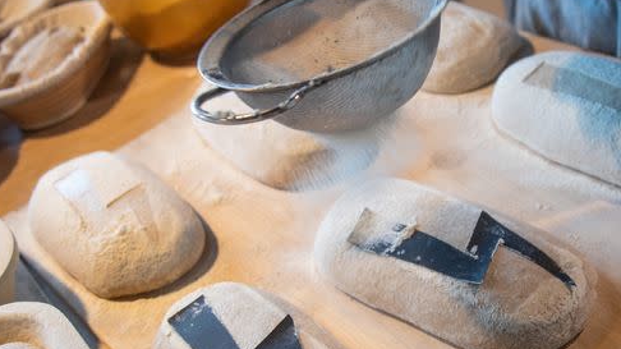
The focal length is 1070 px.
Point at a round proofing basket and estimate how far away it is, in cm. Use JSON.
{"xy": [61, 78], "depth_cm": 128.3}
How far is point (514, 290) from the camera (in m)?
0.90
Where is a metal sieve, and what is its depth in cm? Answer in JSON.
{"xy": [331, 46], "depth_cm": 102.9}
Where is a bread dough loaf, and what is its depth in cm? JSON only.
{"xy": [444, 299], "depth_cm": 91.2}
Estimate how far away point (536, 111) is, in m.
1.07
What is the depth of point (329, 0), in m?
1.02
